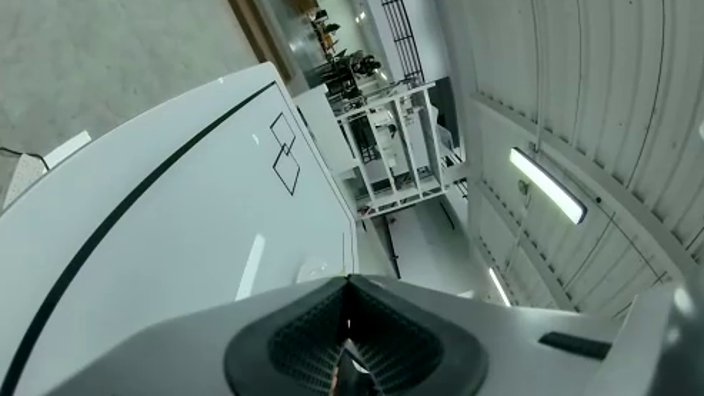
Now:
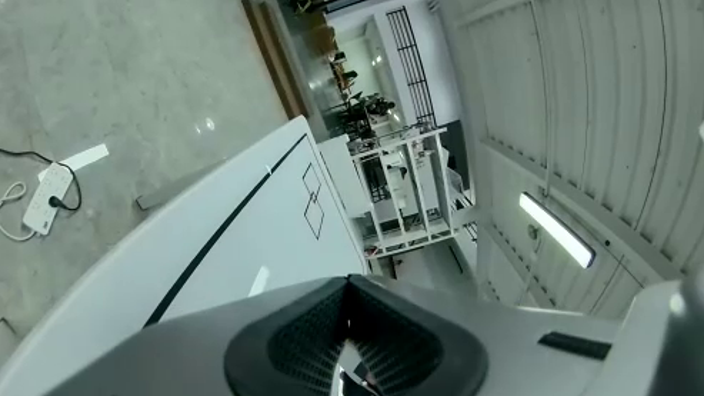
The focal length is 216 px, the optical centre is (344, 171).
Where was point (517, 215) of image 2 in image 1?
[508, 170]
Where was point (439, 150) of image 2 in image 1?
[427, 107]
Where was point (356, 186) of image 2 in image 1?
[343, 146]
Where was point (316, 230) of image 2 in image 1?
[290, 185]
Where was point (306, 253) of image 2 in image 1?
[277, 210]
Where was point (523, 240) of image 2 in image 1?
[513, 196]
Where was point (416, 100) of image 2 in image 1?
[403, 57]
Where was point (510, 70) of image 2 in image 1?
[500, 23]
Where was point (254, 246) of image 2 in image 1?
[202, 201]
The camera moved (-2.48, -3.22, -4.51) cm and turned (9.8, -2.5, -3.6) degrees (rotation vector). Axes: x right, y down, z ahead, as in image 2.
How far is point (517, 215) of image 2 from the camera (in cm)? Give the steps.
Same point in image 1: (508, 170)
Lens distortion: too large to triangulate
Depth by eye ≈ 255.1 cm
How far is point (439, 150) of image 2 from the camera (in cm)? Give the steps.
Same point in image 1: (427, 107)
Lens distortion: small
With the camera's turn undone = (427, 107) rotated by (-9.8, 2.5, 3.6) degrees = (438, 150)
Disparity in x = 438 − 439 = -1 px, too small to triangulate
Depth by eye ≈ 260.1 cm
